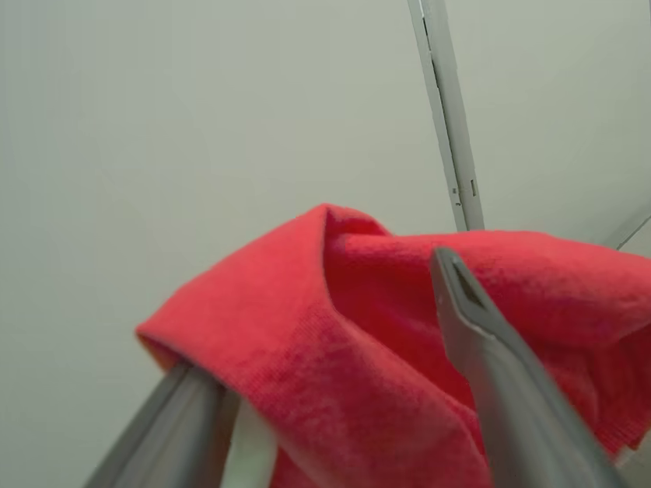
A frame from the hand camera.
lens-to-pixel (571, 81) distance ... 34.4 in.
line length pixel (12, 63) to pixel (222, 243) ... 11.0 in.
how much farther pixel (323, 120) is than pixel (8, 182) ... 6.9 in.
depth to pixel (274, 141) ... 20.4 in.
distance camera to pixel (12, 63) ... 14.3 in.
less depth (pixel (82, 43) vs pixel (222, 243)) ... Pixel (82, 43).
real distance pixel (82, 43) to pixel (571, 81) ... 39.4 in.
